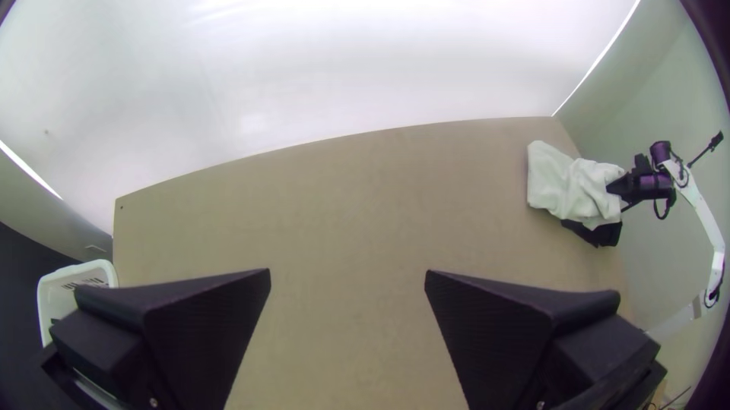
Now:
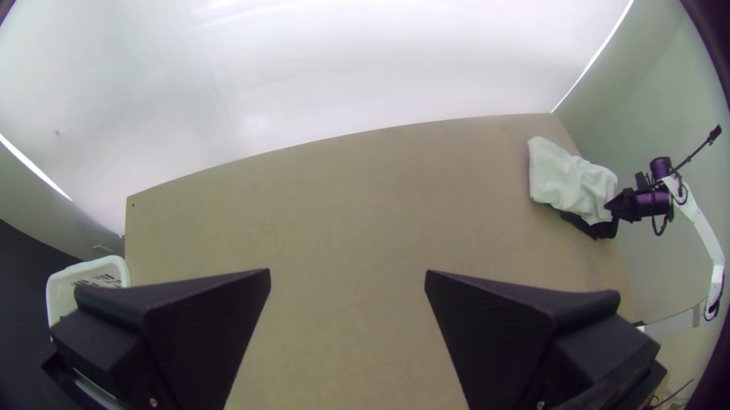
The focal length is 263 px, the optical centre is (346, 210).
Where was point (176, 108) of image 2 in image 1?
[168, 107]
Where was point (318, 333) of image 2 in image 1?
[311, 342]
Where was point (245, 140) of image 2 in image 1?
[238, 141]
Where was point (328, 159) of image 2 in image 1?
[322, 161]
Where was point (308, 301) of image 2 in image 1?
[300, 309]
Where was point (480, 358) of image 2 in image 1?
on the gripper
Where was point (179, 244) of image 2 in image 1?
[169, 248]
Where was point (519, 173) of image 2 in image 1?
[519, 178]
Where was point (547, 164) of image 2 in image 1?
[546, 168]
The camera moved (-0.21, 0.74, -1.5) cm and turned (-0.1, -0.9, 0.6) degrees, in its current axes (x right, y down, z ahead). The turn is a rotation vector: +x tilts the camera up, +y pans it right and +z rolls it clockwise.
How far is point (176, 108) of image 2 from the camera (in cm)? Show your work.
Match in image 1: (168, 107)
Lens distortion: too large to triangulate
Depth by eye ≈ 42.5 cm
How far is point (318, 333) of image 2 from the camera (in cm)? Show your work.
Match in image 1: (311, 342)
Lens distortion: too large to triangulate
Depth by eye ≈ 36.4 cm
